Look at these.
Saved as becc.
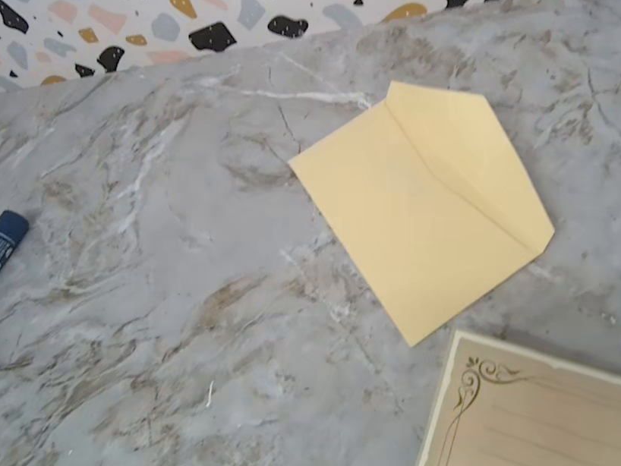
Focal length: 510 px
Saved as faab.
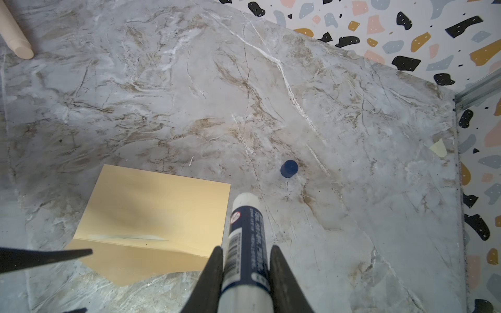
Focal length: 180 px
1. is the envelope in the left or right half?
left
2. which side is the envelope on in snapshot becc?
right
